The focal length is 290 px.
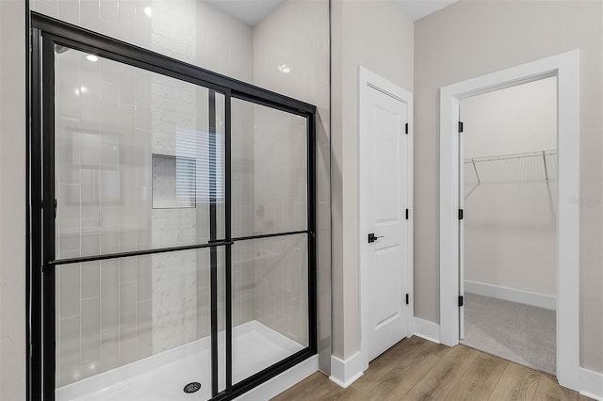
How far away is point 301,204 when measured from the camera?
2.07m

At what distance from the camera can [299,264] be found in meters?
2.08

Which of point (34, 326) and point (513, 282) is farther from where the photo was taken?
point (513, 282)

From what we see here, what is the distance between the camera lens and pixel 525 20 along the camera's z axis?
6.85 ft

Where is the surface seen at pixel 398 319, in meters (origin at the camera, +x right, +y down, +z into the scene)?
(0.83, 1.03, 2.48)

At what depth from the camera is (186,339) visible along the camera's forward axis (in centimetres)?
170

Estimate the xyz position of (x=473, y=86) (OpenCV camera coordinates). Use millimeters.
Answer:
(1386, -923, 2322)

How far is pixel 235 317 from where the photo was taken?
5.68 feet

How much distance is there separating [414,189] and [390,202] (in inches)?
16.3

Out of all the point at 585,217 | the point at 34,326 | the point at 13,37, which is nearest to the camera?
the point at 13,37

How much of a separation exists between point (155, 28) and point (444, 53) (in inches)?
91.4

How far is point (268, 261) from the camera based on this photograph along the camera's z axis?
2.01 m

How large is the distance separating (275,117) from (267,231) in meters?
0.77

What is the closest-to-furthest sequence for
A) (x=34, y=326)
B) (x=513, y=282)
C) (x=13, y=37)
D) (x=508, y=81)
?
(x=13, y=37), (x=34, y=326), (x=508, y=81), (x=513, y=282)

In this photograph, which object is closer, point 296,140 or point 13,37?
point 13,37

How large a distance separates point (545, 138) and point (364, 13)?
8.55 ft

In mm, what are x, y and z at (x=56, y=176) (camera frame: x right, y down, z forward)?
(-1024, -100, 1202)

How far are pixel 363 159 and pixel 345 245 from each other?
0.64 meters

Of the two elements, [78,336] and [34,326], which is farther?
[78,336]

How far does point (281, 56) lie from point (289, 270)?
1.69m

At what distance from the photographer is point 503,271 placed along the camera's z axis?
3.47 metres

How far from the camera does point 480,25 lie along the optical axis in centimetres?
230

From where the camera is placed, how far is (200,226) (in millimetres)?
1560
